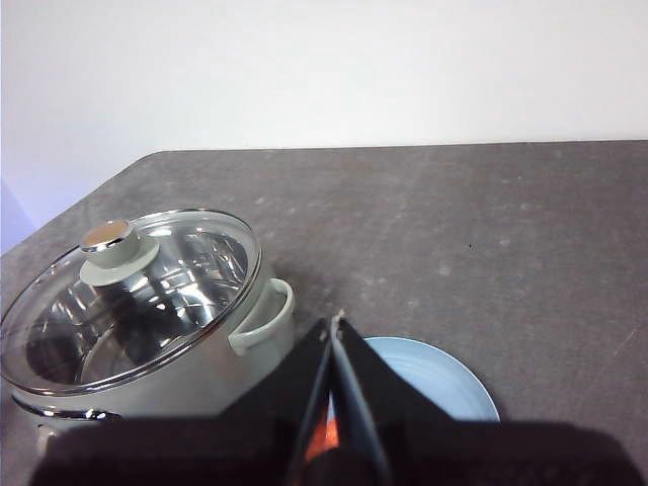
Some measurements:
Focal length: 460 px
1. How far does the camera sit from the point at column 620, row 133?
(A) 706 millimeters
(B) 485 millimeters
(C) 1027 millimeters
A
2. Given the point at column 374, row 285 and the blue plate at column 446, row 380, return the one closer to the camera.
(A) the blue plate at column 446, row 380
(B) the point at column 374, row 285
A
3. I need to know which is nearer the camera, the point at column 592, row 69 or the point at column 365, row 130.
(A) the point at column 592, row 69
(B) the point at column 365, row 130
A
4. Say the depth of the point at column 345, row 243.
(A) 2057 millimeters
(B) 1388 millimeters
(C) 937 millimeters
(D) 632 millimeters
D
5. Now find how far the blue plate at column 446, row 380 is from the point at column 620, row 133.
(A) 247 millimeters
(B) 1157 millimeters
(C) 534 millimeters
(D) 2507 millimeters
C
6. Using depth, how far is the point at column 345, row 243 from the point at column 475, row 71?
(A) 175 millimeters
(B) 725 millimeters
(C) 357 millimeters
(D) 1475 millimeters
C
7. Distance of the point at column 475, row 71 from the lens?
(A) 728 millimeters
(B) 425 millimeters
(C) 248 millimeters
A
